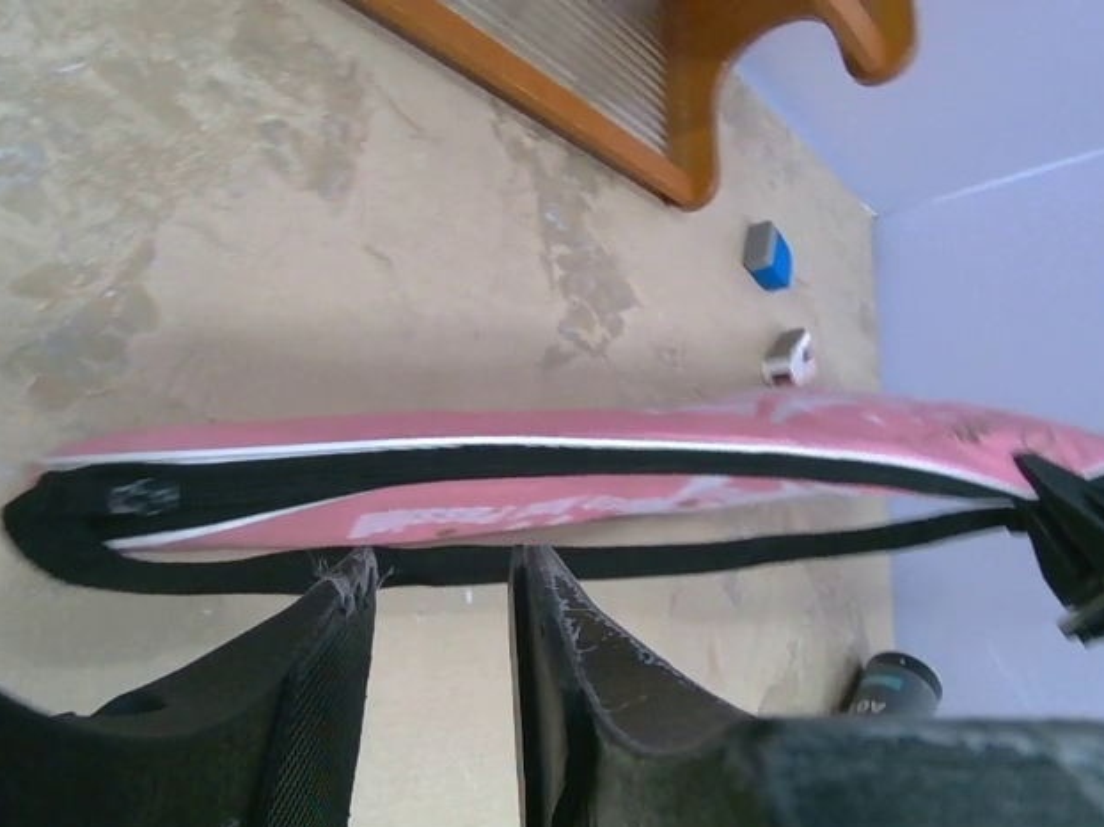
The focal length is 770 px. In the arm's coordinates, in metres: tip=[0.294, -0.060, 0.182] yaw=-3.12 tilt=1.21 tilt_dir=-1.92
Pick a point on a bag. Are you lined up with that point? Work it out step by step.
Bag: at (318, 487)
Spot straight below the gripper: (134, 581)
Offset right in the picture ≈ 0.033 m
Offset up in the picture ≈ 0.030 m
Picture right, in the arm's axes = (cos(yaw), sin(yaw)) = (cos(-3.12), sin(-3.12)) = (-1.000, -0.022)
Picture up, in the arm's axes = (-sin(yaw), cos(yaw)) = (0.022, -1.000)
Move = offset right * picture right + offset up * picture up = 0.033 * (-1.000, -0.022) + 0.030 * (0.022, -1.000) = (-0.032, -0.031) m
Goal = tip + move = (0.294, -0.060) + (-0.032, -0.031) = (0.262, -0.091) m
Distance to move = sqrt((-0.032)^2 + (-0.031)^2) = 0.045 m
Lined up (within 0.02 m)? 0.045 >= 0.02, so no
